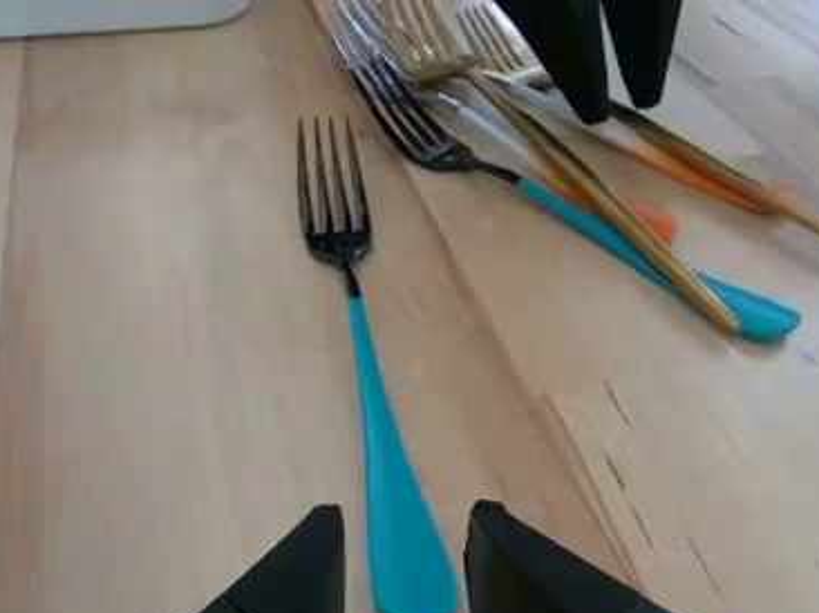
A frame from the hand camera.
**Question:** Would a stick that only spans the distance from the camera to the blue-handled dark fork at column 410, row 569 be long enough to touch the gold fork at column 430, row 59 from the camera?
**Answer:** no

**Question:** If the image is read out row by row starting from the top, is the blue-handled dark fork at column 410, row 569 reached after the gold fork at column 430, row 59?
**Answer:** yes

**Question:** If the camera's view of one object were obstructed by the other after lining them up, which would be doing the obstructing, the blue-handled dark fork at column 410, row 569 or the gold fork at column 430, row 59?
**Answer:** the blue-handled dark fork

